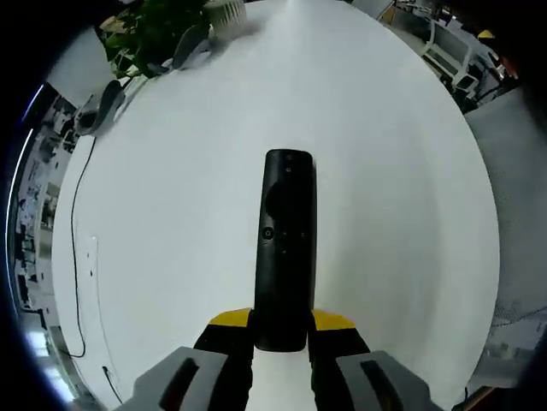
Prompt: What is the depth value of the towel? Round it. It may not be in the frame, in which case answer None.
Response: None

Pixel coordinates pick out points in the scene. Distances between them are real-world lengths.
Prompt: Distance of the spot at (219,77) relative to the spot at (281,241)? Round it.
Response: About 25 cm

Prompt: Give a pixel on the black remote, and its distance along the optical axis in centimeters. It may not be in the frame, in which case answer None.
Response: (285,244), 12 cm

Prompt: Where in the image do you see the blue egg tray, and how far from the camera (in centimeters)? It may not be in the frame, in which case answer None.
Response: None

Prompt: Estimate how far the spot at (149,212) lies from the spot at (167,354) in the physical scene. Round it.
Response: About 16 cm

